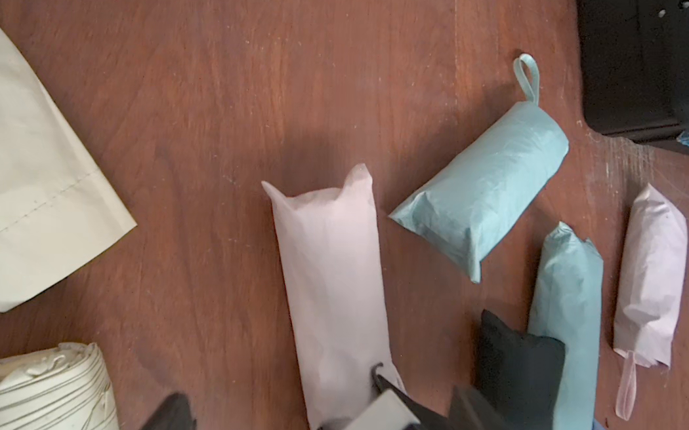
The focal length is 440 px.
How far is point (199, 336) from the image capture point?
0.27 m

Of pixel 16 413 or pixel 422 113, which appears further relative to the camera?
pixel 422 113

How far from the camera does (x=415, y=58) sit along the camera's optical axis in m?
0.37

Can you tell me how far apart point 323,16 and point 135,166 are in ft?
0.56

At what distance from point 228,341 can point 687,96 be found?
436mm

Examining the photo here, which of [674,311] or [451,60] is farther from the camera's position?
[674,311]

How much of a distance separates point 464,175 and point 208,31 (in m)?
0.21

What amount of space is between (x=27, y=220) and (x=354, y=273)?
0.568 feet

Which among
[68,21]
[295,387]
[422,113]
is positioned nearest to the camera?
[68,21]

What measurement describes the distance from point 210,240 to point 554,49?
410mm

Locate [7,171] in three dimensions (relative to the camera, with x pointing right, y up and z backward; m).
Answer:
(-0.155, 0.019, -0.195)

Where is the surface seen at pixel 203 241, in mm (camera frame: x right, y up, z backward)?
(-87, -14, -272)

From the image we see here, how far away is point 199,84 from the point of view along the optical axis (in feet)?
0.89

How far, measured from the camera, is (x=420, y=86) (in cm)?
36.9

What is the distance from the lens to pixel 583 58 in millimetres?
492

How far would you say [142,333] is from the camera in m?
0.25

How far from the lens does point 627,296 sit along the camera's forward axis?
491mm

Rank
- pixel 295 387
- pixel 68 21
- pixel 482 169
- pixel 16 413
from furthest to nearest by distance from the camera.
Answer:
pixel 482 169
pixel 295 387
pixel 68 21
pixel 16 413

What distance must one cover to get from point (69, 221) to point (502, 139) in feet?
1.02

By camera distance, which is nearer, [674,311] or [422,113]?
[422,113]

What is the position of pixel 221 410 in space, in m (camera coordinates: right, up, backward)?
(-0.075, -0.108, -0.279)

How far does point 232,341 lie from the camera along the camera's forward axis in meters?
0.28

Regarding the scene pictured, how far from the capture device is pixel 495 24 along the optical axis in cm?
42.4
